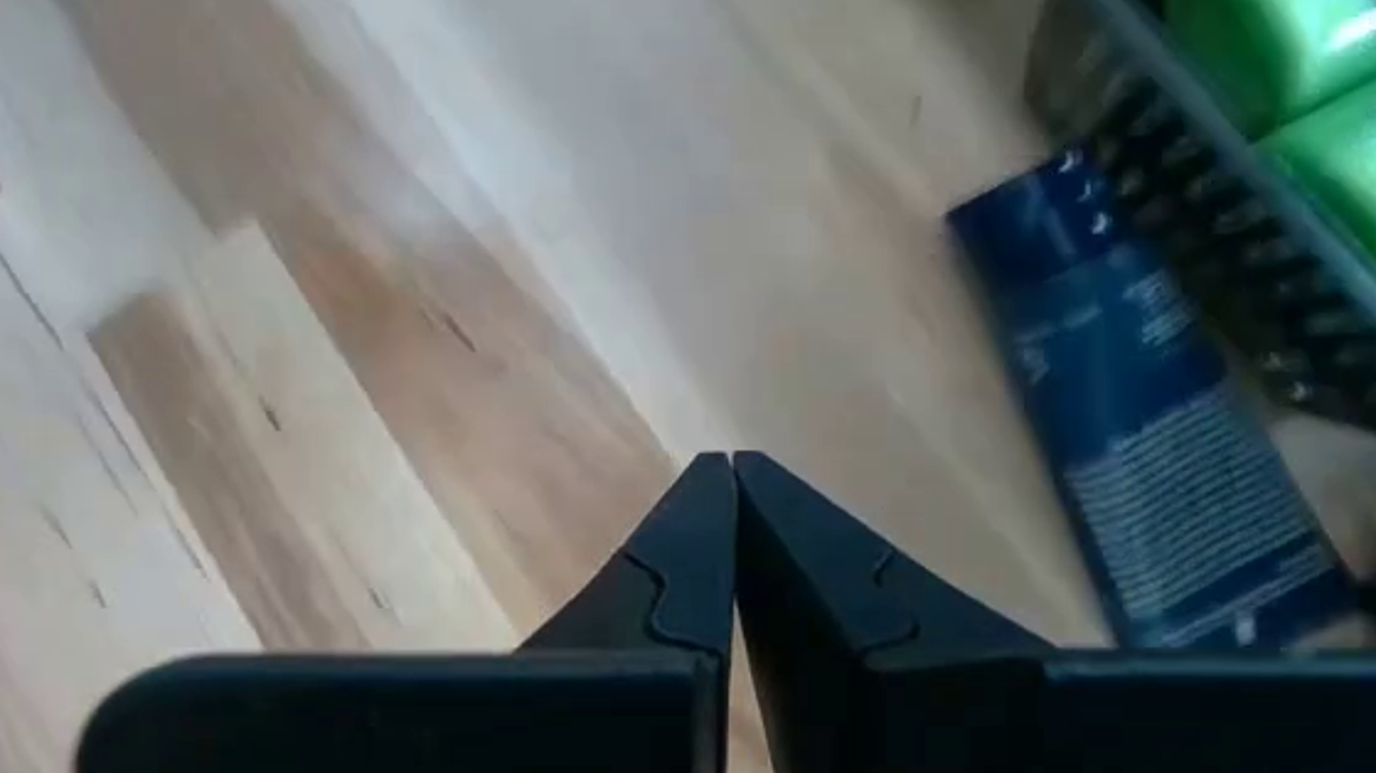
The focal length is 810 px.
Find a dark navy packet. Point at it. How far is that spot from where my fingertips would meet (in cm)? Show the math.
Where the fingertips would meet: pixel (746, 480), depth ~ 10.9 cm
Dark navy packet: pixel (1140, 432), depth ~ 13.9 cm
Forward = object depth - fingertip depth = 13.9 - 10.9 = 3.0 cm
Right of the fingertips ~ 7.2 cm
Down from the fingertips ~ -0.3 cm
Distance = sqrt(forward**2 + right**2 + down**2) = sqrt(3.0**2 + 7.2**2 + (-0.3)**2) = 7.8 cm
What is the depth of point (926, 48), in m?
0.171
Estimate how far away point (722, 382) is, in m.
0.161
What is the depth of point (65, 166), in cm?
17.5
